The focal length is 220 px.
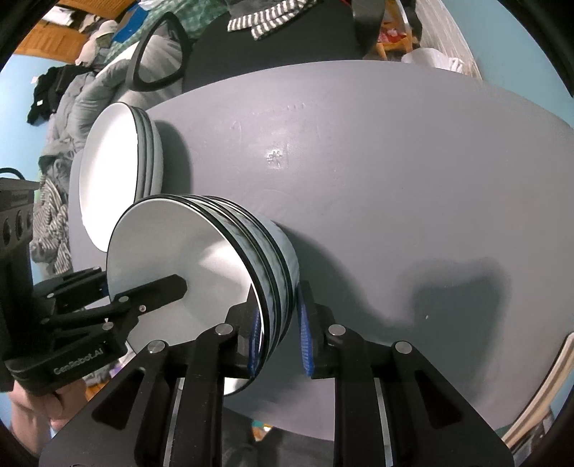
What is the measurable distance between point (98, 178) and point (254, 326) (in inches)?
12.61

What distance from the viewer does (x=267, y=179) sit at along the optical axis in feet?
0.567

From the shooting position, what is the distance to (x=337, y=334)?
0.075 meters

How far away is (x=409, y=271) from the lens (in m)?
0.139

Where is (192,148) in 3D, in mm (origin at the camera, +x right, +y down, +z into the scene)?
(-86, -85, 199)

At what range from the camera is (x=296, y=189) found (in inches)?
6.50

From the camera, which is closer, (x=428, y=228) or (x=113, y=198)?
(x=428, y=228)

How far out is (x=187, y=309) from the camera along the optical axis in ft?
0.498

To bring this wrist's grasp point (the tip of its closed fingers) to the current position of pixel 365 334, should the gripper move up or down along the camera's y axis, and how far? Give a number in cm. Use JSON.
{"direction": "down", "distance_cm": 4.4}

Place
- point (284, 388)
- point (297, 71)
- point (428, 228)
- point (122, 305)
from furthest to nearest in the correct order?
point (284, 388), point (297, 71), point (428, 228), point (122, 305)

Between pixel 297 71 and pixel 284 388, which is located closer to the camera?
pixel 297 71

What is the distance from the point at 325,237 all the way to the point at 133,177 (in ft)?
0.778

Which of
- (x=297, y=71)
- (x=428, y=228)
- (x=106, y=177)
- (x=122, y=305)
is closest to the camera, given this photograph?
(x=122, y=305)

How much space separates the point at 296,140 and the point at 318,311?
0.412 ft

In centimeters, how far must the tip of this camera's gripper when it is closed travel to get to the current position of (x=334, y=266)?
5.2

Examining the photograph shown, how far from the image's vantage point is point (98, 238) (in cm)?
21.8

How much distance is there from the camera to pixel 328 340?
0.074 metres

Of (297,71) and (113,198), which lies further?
(113,198)

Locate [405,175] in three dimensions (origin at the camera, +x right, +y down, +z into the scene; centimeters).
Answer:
(9.0, -4.0, 13.4)

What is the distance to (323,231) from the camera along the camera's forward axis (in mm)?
160

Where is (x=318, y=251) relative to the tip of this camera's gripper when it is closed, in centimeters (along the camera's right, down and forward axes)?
(2.9, -2.3, 3.4)

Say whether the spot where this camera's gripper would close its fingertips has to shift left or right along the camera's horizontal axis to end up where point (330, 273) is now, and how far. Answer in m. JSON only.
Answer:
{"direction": "right", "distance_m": 0.039}

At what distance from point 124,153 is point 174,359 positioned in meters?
0.276

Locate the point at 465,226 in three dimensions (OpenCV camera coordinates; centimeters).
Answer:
(13.7, -0.5, 11.9)

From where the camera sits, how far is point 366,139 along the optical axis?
142 millimetres

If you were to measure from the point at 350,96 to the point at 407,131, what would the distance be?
0.051 meters

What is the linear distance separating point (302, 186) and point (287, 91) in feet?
0.278
